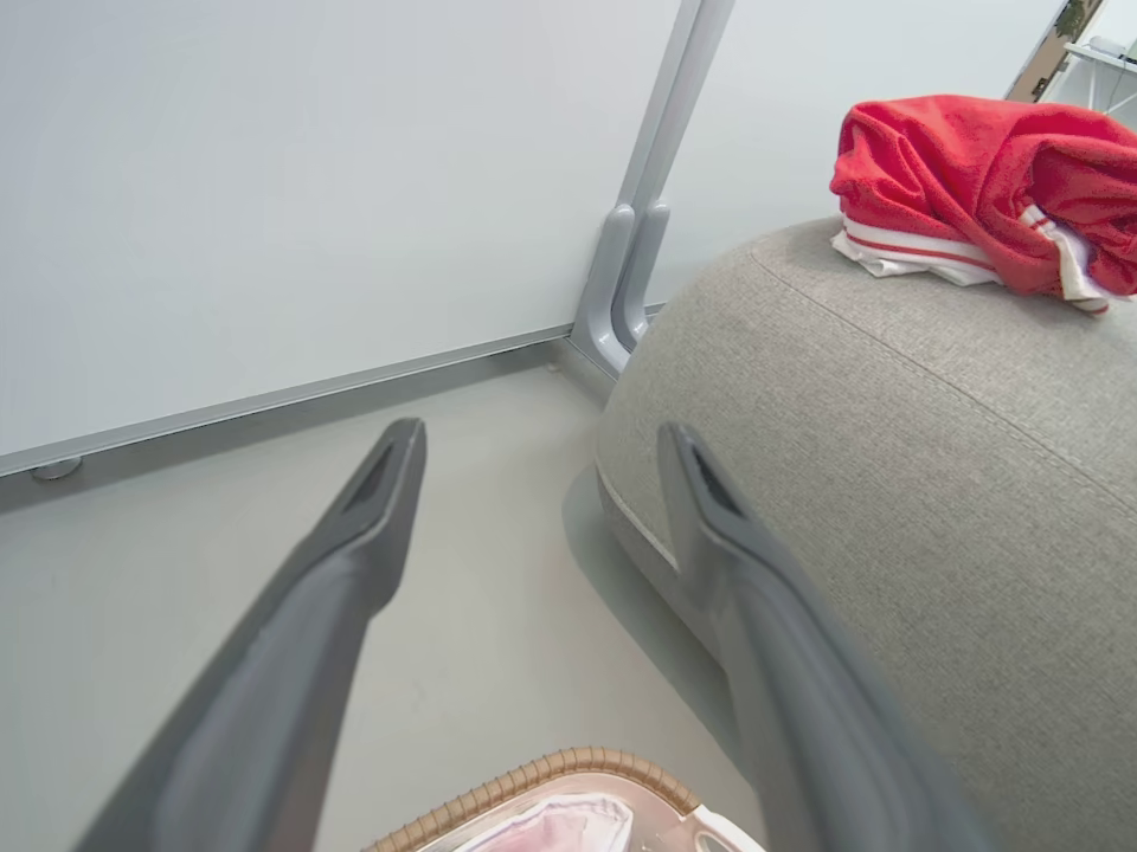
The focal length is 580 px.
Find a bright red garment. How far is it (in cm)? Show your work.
Position in the image: (952, 163)
Endpoints: (1005, 285), (1021, 103)
Apparent size = sqrt((1021 - 1005)^2 + (285 - 103)^2) = 183 px
True size ≈ 10.0 cm
Distance from the camera = focal length * true size / apparent size = 580 * 10.0 / 183 = 31.7 cm
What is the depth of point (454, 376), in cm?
73.5
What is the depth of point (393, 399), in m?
0.677
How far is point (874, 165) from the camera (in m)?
0.332
